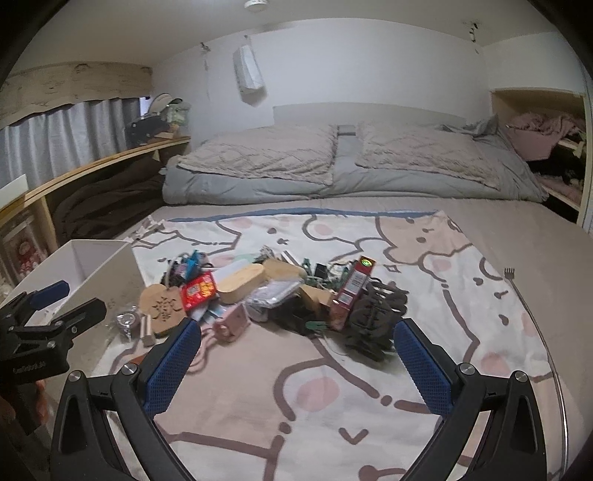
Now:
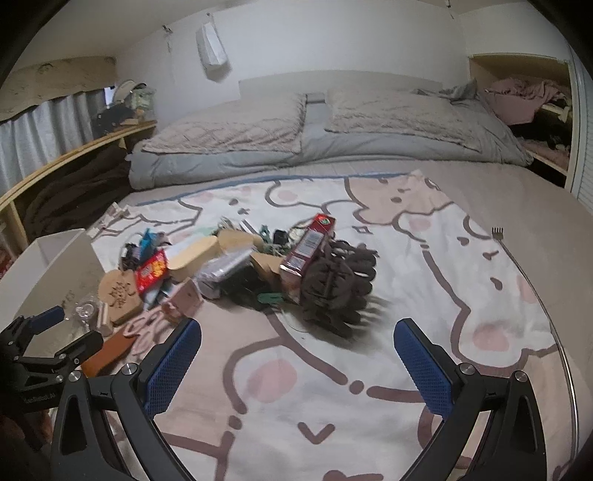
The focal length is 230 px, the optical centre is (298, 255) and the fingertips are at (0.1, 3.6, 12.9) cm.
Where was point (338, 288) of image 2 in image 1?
[379, 321]
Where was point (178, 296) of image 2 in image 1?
[229, 318]
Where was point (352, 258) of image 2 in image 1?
[390, 297]
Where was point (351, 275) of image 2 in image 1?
[390, 311]
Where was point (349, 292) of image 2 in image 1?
[387, 324]
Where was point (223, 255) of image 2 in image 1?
[271, 284]
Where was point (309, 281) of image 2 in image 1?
[356, 314]
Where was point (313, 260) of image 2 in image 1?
[358, 297]
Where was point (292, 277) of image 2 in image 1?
[341, 310]
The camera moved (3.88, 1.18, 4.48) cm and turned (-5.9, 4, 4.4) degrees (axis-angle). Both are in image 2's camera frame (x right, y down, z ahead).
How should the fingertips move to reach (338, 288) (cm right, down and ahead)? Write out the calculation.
In image 1: (379, 321)
Lens distortion: too large to triangulate
Depth by eye ~ 18.9 cm
Right of the camera = (x - centre x) * depth / focal length = (338 - 298) * 18.9 / 230 = 3.3 cm
Down from the camera = (y - centre y) * depth / focal length = (288 - 255) * 18.9 / 230 = 2.7 cm
From the fingertips = (right, down, depth) - fingertips = (3.3, 2.7, 18.9) - (0.1, 3.6, 12.9) = (3.2, -0.9, 6.0) cm
Is that point where the fingertips would close? no
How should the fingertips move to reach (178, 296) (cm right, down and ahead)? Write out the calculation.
In image 1: (229, 318)
Lens distortion: too large to triangulate
Depth by eye ~ 25.1 cm
Right of the camera ~ -14.7 cm
Down from the camera ~ 5.1 cm
From the fingertips = (right, down, depth) - fingertips = (-14.7, 5.1, 25.1) - (0.1, 3.6, 12.9) = (-14.8, 1.5, 12.2) cm
Is that point where the fingertips would close? no
